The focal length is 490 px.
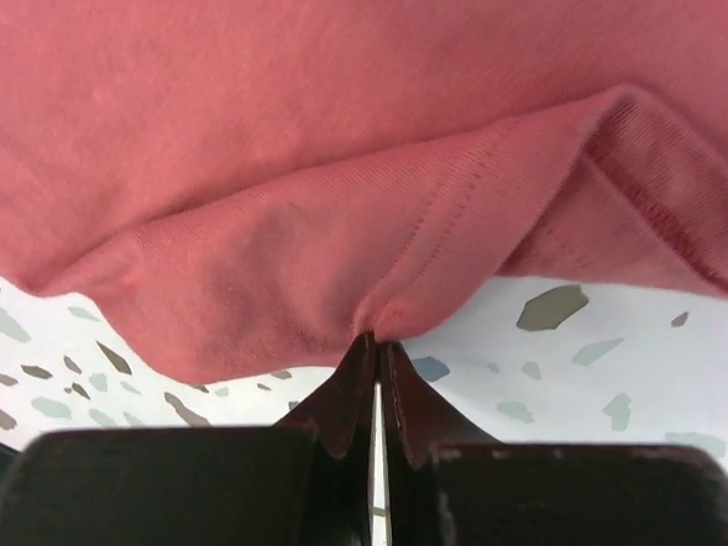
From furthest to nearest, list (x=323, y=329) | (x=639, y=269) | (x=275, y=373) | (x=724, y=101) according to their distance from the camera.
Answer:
1. (x=275, y=373)
2. (x=323, y=329)
3. (x=639, y=269)
4. (x=724, y=101)

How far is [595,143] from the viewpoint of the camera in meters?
0.10

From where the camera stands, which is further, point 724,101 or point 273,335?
point 273,335

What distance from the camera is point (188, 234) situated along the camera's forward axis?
0.13m

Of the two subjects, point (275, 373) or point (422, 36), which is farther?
point (275, 373)

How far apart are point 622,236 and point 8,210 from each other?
16.9 centimetres

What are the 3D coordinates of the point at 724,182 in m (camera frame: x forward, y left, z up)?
(0.096, -0.074, 0.019)

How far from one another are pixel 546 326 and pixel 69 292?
145 millimetres

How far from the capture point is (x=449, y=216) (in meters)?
0.11

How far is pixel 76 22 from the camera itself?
111 mm

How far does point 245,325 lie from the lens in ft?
0.47

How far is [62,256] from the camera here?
0.498ft

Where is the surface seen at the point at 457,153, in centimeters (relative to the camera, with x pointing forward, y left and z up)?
(10.3, -2.0, 2.5)

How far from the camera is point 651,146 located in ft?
0.32

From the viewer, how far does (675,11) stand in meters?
0.08

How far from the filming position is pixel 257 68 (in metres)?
0.11

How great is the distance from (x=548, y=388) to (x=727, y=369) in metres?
0.05

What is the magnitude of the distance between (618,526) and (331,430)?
0.05m

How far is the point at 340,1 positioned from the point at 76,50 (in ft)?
0.21

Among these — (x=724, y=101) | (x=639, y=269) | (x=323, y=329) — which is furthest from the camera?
(x=323, y=329)

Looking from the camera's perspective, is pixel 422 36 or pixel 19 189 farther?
pixel 19 189

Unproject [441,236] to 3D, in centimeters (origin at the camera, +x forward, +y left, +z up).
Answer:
(11.3, -1.8, 0.8)

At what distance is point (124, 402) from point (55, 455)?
0.650 ft
